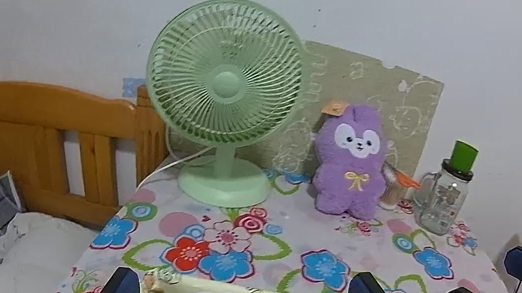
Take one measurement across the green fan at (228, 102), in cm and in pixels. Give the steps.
Actual size ≈ 20.3 cm
Edges: (146, 76), (284, 120)
Apparent size = √((284 - 146)² + (120 - 76)²) = 145 px
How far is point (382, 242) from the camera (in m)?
0.48
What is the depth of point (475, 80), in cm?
50.3
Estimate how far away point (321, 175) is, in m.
0.54
